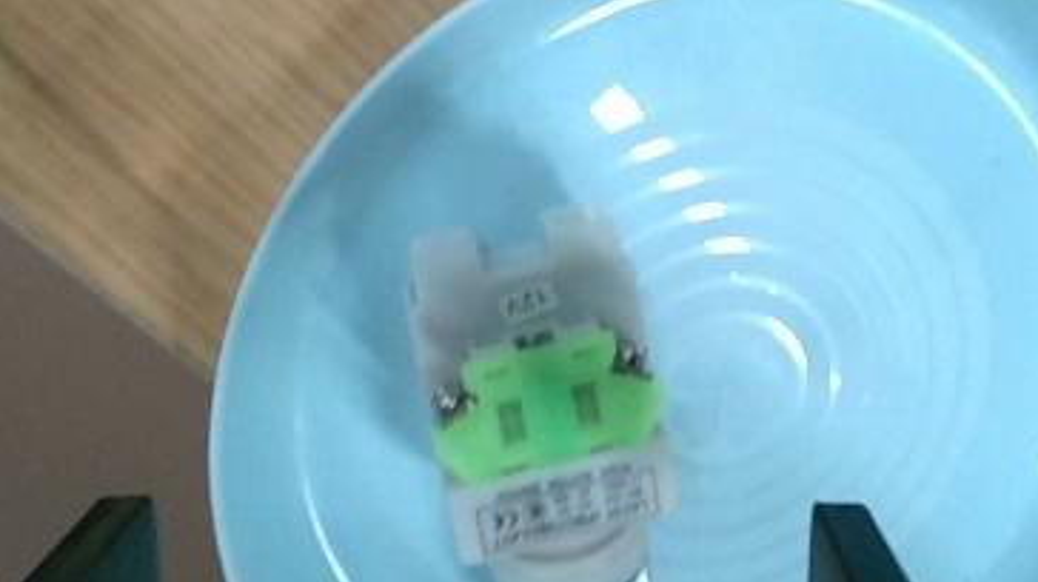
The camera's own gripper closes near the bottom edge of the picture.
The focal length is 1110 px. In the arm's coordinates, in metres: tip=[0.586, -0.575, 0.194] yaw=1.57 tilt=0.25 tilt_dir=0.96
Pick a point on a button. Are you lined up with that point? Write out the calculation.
Button: at (548, 435)
Spot straight below the gripper: (473, 521)
Offset right in the picture: about 0.012 m
Offset up in the picture: about 0.014 m
Picture right, in the arm's axes = (cos(yaw), sin(yaw)) = (cos(1.57), sin(1.57)) = (0.001, 1.000)
Picture up, in the arm's axes = (-sin(yaw), cos(yaw)) = (-1.000, 0.001)
Move = offset right * picture right + offset up * picture up = 0.012 * (0.001, 1.000) + 0.014 * (-1.000, 0.001) = (-0.014, 0.012) m
Target = tip + move = (0.586, -0.575) + (-0.014, 0.012) = (0.572, -0.563) m
Distance to move = sqrt((-0.014)^2 + 0.012^2) = 0.018 m
Lined up (within 0.02 m)? 0.018 < 0.02, so yes
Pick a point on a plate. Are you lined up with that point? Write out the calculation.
Plate: at (916, 189)
Spot straight below the gripper: (473, 521)
Offset right in the picture: about 0.088 m
Offset up in the picture: about 0.041 m
Picture right, in the arm's axes = (cos(yaw), sin(yaw)) = (cos(1.57), sin(1.57)) = (0.001, 1.000)
Picture up, in the arm's axes = (-sin(yaw), cos(yaw)) = (-1.000, 0.001)
Move = offset right * picture right + offset up * picture up = 0.088 * (0.001, 1.000) + 0.041 * (-1.000, 0.001) = (-0.041, 0.088) m
Target = tip + move = (0.586, -0.575) + (-0.041, 0.088) = (0.545, -0.487) m
Distance to move = sqrt((-0.041)^2 + 0.088^2) = 0.097 m
Lined up (within 0.02 m)? 0.097 >= 0.02, so no
